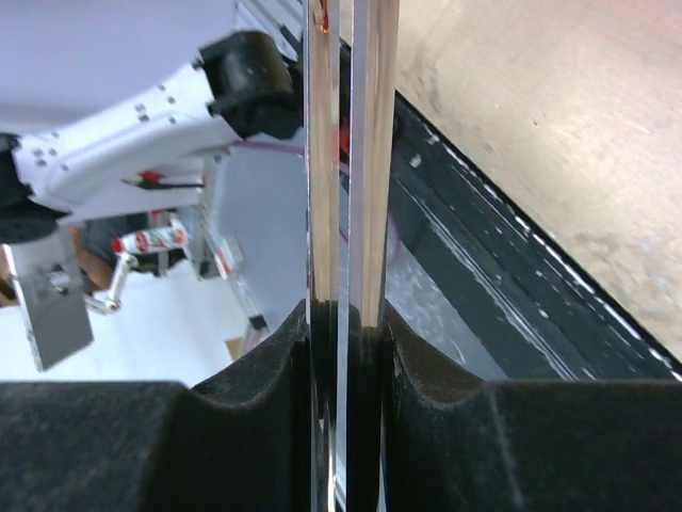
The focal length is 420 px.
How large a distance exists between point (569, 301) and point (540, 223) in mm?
62

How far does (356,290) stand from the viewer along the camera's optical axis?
0.10m

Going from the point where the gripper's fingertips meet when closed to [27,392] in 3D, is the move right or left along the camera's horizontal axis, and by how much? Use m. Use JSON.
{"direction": "left", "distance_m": 0.025}

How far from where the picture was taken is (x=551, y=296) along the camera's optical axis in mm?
318

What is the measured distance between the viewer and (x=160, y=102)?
0.37 m

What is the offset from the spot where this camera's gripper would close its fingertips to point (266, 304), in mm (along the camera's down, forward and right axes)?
(63, 623, -148)

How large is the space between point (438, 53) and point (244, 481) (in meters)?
0.38

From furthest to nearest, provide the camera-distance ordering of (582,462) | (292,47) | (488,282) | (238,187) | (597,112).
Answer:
(238,187)
(292,47)
(488,282)
(597,112)
(582,462)

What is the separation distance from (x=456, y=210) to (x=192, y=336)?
2642mm

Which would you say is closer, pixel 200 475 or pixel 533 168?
pixel 200 475

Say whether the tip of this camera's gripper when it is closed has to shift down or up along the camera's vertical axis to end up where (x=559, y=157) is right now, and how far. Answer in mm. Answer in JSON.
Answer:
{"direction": "up", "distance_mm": 90}

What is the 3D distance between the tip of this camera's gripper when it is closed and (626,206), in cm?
22.1

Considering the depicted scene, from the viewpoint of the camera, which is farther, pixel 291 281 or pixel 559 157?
pixel 291 281

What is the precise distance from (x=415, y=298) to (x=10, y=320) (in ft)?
9.09

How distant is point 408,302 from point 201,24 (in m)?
0.53

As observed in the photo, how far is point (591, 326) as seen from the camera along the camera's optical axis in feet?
0.98

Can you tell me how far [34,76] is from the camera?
59.1 centimetres

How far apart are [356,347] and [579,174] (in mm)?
256

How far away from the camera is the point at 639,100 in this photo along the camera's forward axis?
248 millimetres

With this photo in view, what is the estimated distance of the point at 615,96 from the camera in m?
0.26

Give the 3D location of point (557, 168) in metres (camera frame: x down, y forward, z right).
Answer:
(-0.067, 0.297, 0.150)

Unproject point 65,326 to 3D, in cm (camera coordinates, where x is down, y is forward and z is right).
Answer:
(18.1, 115.0, -78.6)

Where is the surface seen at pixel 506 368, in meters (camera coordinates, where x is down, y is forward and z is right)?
(0.092, 0.360, 0.137)

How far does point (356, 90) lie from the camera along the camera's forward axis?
90 mm

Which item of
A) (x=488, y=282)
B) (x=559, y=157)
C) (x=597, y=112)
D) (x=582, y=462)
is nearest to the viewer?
(x=582, y=462)

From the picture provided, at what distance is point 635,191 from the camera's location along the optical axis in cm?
26.1

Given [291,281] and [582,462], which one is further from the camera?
[291,281]
